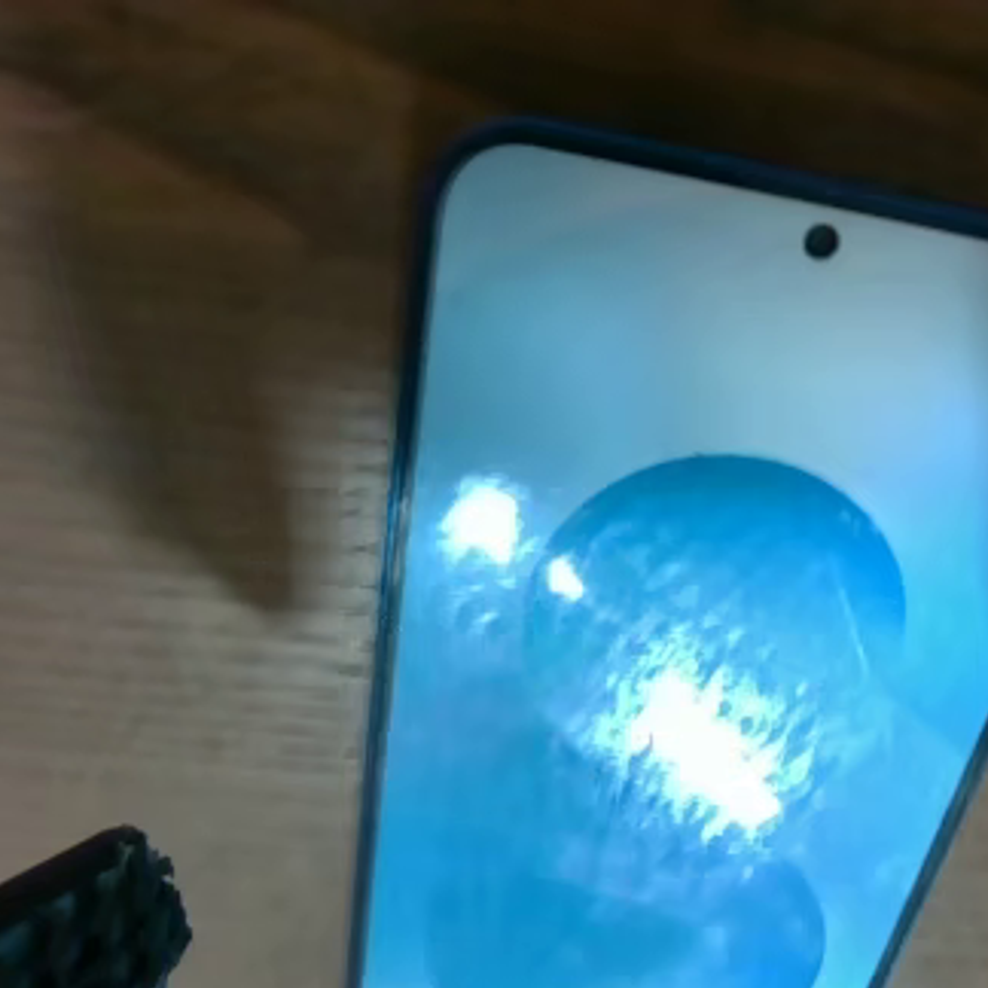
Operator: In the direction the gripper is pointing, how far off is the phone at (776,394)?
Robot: Approximately 0.029 m
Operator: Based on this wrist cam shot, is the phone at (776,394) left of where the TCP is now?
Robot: No
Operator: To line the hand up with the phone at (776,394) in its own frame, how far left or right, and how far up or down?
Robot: Right by 0.015 m, up by 0.041 m
